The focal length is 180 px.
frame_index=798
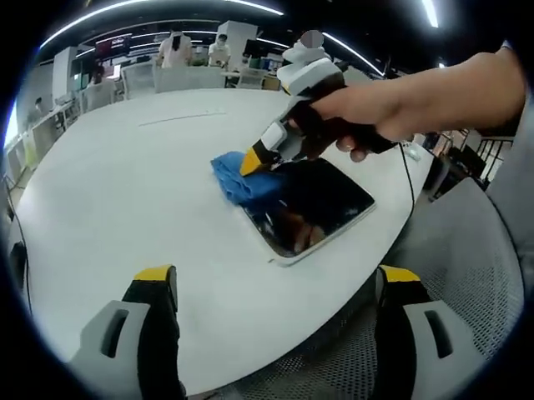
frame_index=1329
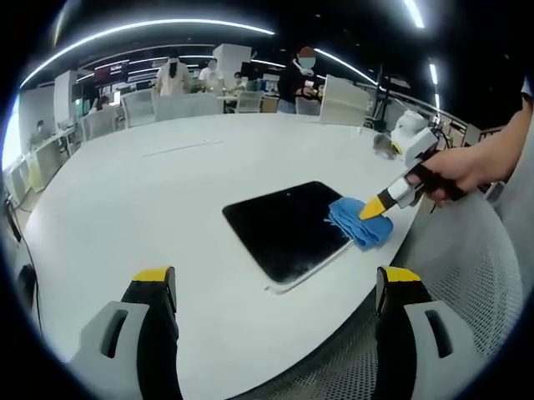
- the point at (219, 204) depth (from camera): 0.32 m
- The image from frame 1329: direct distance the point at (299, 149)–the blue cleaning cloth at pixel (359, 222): 0.43 m
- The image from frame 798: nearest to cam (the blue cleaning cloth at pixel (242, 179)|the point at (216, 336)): The point at (216, 336)
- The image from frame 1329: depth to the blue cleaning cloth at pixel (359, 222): 0.26 m
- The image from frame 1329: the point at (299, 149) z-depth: 0.63 m
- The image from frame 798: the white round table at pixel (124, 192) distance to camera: 0.22 m
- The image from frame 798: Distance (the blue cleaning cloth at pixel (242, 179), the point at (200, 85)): 1.14 m
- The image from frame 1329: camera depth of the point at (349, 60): 3.11 m
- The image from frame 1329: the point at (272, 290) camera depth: 0.19 m
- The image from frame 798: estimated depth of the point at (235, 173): 0.24 m
